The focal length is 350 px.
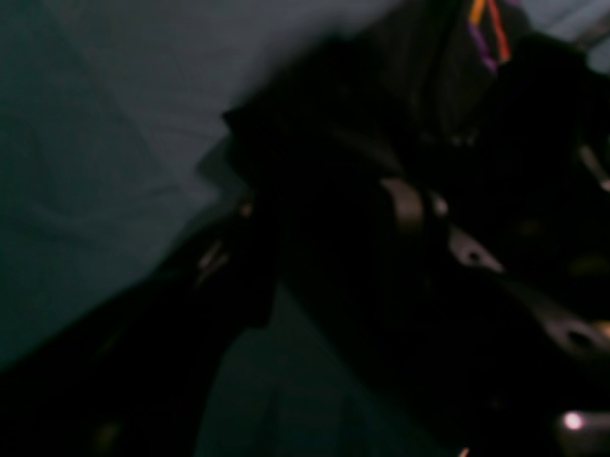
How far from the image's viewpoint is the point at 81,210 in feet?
0.588

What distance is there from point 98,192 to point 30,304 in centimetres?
5.8

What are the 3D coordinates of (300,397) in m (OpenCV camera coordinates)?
(-0.002, 0.084, 0.172)

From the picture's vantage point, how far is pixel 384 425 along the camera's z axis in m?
0.173

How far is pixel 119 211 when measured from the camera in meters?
0.182

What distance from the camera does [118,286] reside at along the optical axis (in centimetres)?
17.2

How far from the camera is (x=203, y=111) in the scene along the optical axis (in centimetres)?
20.5

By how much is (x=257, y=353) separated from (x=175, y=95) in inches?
5.89

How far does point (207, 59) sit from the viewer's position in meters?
0.215

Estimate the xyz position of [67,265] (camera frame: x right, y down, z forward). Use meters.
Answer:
(-0.110, 0.017, 0.172)

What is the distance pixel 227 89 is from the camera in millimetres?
212

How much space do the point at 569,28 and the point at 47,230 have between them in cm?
41.1

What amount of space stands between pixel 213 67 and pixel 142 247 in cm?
11.5

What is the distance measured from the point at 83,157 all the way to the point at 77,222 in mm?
34

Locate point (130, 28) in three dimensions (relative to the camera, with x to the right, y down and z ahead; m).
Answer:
(-0.100, -0.116, 0.212)

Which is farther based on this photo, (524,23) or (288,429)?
(524,23)

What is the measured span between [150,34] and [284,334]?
0.624 ft

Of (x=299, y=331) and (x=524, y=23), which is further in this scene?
(x=524, y=23)

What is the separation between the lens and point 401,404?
6.76 inches

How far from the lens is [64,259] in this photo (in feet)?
0.565
